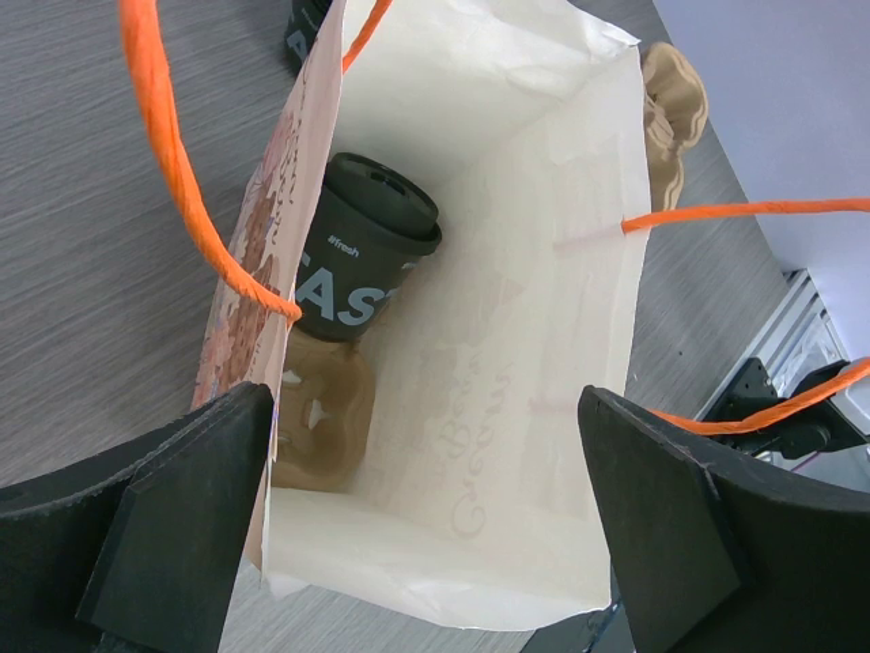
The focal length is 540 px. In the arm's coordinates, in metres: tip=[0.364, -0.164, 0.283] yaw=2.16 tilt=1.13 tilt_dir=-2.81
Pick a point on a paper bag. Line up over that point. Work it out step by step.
Paper bag: pixel (503, 102)
Going straight down, the gripper lands at: (251, 416)
Offset right in the picture ≈ 0.071 m
Offset up in the picture ≈ 0.144 m
Picture right, in the arm's axes = (cos(yaw), sin(yaw)) = (cos(2.16), sin(2.16)) = (-0.556, 0.831)
Picture up, in the arm's axes = (-sin(yaw), cos(yaw)) = (-0.831, -0.556)
Move = offset right × picture right + offset up × picture up = 0.071 × (-0.556, 0.831) + 0.144 × (-0.831, -0.556) = (-0.159, -0.021) m
Target = tip + move = (0.364, -0.164) + (-0.159, -0.021) = (0.205, -0.185) m
Distance to move = √((-0.159)² + (-0.021)²) = 0.160 m
Already lined up (within 0.02 m)? 0.160 ≥ 0.02, so no
